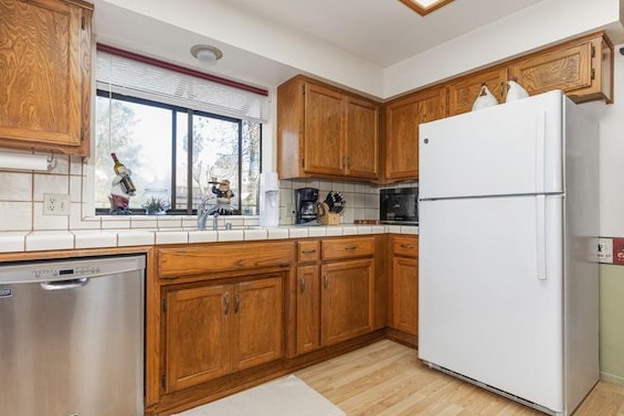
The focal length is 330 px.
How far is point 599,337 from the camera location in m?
2.15

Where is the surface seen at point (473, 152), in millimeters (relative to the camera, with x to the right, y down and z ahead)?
(946, -325, 1994)

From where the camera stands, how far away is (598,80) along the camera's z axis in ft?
6.53

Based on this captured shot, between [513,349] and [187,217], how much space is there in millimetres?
2119

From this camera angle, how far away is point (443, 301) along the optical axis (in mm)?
2149

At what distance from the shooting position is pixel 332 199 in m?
3.06

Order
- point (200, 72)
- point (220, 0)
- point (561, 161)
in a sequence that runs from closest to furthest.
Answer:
point (561, 161), point (220, 0), point (200, 72)

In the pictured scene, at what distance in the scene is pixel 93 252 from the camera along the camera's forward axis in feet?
4.78

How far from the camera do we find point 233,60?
7.65 feet

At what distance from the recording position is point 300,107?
8.54 ft

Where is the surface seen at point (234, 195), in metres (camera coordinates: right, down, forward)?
(-0.63, -0.10, 2.70)

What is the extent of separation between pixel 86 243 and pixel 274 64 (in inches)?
66.3

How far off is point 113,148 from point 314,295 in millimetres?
1645

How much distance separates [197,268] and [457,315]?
5.13ft

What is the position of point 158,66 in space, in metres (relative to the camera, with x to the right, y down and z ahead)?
(-1.04, -0.96, 2.24)

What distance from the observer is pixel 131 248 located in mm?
1565

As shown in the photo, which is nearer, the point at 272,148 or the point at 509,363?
the point at 509,363

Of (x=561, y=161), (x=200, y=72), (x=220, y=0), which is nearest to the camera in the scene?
(x=561, y=161)

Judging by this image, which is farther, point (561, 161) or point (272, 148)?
point (272, 148)

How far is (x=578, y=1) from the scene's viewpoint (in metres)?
2.00

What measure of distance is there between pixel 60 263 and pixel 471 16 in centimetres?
277

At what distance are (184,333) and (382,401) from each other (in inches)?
45.3
